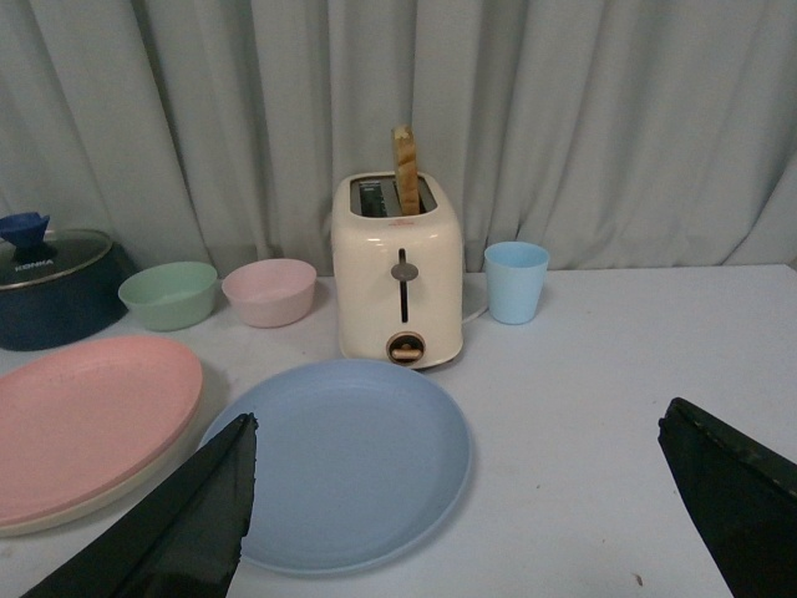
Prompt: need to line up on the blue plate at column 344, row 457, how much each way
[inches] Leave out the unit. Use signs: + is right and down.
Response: -2.2, 10.2

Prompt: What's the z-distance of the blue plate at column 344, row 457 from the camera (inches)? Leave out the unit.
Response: 16.9

